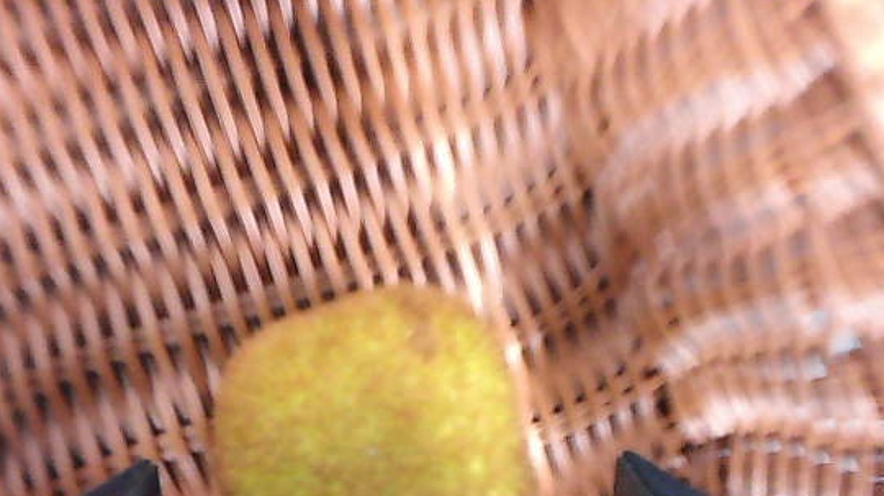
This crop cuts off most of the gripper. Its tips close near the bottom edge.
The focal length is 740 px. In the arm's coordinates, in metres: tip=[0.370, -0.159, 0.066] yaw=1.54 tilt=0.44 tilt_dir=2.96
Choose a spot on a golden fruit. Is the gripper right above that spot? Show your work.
Golden fruit: pixel (378, 495)
Where the gripper would land: (396, 477)
Error right in the picture ≈ -0.004 m
Error up in the picture ≈ 0.000 m
Picture right, in the arm's axes = (cos(yaw), sin(yaw)) = (cos(1.54), sin(1.54)) = (0.031, 1.000)
Picture up, in the arm's axes = (-sin(yaw), cos(yaw)) = (-1.000, 0.031)
Move = error right × picture right + error up × picture up = -0.004 × (0.031, 1.000) + 0.000 × (-1.000, 0.031) = (0.000, -0.004) m
Target = tip + move = (0.370, -0.159) + (0.000, -0.004) = (0.370, -0.163) m
Length of the move = √(0.000² + (-0.004)²) = 0.004 m
Lined up (within 0.02 m)? 0.004 < 0.02, so yes
